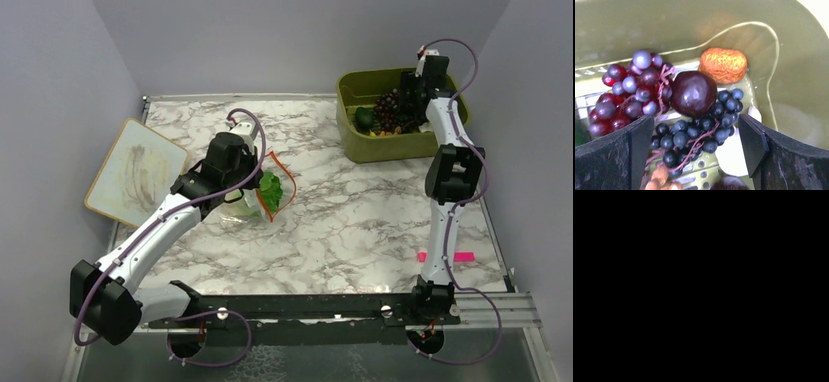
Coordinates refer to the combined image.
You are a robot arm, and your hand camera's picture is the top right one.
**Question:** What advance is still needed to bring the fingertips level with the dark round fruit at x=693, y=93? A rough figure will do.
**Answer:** 5cm

